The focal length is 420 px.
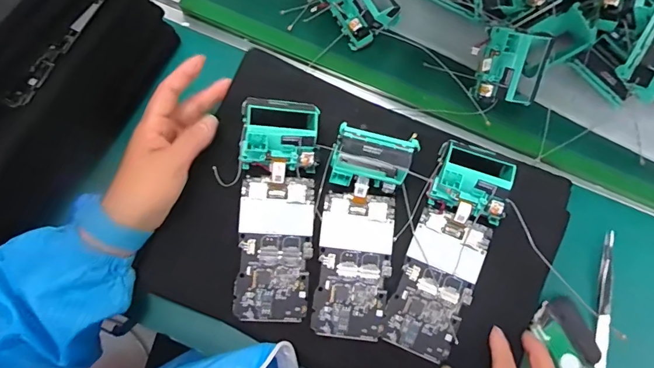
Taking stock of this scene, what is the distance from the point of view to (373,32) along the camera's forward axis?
446 mm

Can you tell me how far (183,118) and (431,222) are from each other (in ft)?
0.81

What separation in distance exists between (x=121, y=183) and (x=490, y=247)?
32.5 centimetres

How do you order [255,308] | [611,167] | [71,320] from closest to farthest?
[71,320] → [255,308] → [611,167]

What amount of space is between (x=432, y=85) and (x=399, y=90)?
0.04 m

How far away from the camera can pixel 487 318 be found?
0.38m

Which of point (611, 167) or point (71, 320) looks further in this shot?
point (611, 167)

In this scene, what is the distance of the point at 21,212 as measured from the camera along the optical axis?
1.209 feet

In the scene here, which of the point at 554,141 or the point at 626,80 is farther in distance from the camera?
the point at 554,141

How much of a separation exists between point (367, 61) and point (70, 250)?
329mm

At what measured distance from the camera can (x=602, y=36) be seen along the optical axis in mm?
417

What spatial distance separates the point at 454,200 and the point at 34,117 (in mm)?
357

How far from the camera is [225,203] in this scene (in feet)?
1.26

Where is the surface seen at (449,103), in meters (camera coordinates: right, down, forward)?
(0.128, -0.084, 0.439)

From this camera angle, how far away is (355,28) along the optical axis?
421 millimetres

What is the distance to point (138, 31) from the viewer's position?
394 millimetres

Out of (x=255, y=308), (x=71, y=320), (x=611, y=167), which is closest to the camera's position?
(x=71, y=320)

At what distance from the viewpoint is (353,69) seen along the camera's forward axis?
0.45 metres

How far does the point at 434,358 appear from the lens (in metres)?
0.37

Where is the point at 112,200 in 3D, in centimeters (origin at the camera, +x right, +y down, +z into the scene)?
(-16.9, 1.3, 33.3)

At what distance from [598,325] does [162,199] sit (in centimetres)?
41.4

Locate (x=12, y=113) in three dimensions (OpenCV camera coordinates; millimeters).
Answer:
(-241, -54, 324)
